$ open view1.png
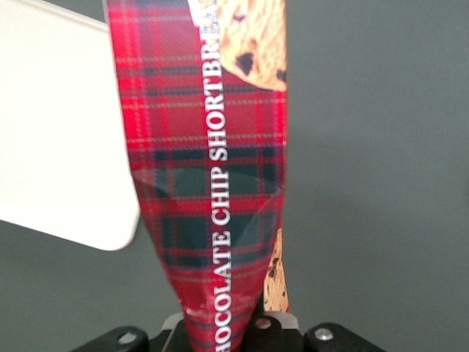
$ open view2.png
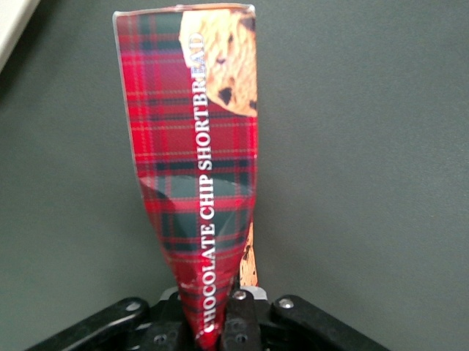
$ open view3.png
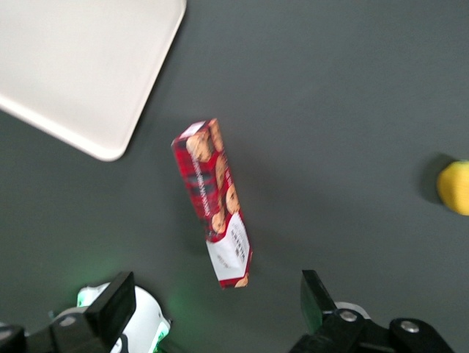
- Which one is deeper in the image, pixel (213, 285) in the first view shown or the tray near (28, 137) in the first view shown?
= tray near (28, 137) in the first view shown
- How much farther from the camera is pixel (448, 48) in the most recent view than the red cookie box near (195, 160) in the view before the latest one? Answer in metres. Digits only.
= 0.272
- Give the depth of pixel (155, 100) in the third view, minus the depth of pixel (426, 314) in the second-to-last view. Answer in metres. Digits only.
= 0.205
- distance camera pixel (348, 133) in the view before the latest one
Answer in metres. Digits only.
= 0.167
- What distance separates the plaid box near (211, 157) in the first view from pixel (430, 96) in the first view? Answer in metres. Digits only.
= 0.405
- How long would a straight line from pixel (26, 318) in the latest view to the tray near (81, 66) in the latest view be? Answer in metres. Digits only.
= 0.532
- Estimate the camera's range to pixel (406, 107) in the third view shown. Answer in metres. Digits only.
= 0.385
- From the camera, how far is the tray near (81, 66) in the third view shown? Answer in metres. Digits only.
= 0.385
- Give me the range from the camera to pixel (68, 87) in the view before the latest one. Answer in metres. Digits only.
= 0.165
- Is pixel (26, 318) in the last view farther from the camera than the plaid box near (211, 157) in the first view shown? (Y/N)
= Y
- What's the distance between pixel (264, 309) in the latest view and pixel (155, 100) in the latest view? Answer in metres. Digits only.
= 0.417
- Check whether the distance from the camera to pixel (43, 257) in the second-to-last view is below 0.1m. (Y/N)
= N
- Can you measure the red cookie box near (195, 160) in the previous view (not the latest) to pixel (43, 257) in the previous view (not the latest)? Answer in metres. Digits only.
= 0.170
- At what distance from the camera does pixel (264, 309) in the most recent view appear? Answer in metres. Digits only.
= 0.538
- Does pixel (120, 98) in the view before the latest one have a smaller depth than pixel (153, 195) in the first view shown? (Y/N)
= N
